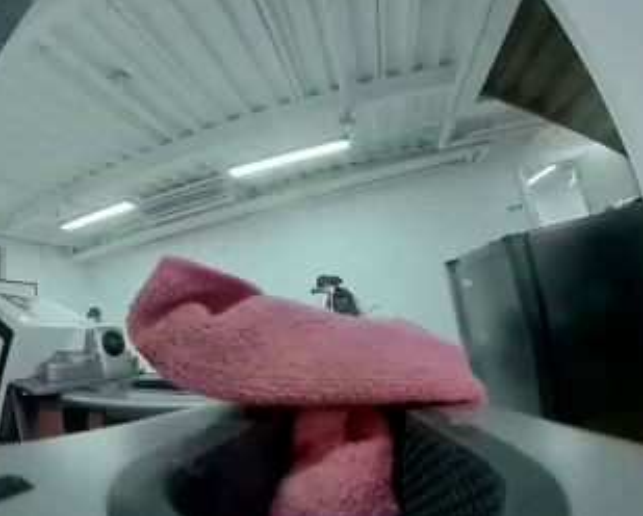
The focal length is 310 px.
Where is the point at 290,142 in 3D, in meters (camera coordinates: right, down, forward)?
(-0.346, -1.252, 3.267)

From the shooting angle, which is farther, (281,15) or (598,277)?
(281,15)

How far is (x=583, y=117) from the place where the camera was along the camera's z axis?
2.264 m

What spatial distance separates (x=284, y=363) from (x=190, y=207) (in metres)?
3.977

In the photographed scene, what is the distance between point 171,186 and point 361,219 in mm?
2436

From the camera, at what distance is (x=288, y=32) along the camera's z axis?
1849 millimetres

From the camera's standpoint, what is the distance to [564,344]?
446mm

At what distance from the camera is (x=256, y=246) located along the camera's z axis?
424.6cm

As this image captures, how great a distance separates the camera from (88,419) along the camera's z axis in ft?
0.460

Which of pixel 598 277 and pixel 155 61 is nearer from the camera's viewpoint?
pixel 598 277

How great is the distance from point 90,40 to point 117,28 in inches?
8.31

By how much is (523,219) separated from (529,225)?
12.0cm

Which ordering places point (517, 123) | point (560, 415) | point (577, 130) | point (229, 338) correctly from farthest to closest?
point (517, 123) > point (577, 130) > point (560, 415) > point (229, 338)

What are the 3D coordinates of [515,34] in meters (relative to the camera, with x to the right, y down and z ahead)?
(1.442, -1.661, 1.779)

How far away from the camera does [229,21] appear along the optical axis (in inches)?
65.21

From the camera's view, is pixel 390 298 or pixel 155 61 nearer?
pixel 155 61

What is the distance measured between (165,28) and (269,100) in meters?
1.121

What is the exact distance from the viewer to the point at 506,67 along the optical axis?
216.7 cm

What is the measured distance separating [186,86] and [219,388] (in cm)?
266.7

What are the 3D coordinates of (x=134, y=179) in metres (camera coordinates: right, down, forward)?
(-1.972, -0.796, 2.977)

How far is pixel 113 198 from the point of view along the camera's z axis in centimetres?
336.0

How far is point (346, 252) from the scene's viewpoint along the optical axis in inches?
159.52

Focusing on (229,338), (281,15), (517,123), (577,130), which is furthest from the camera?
(517,123)
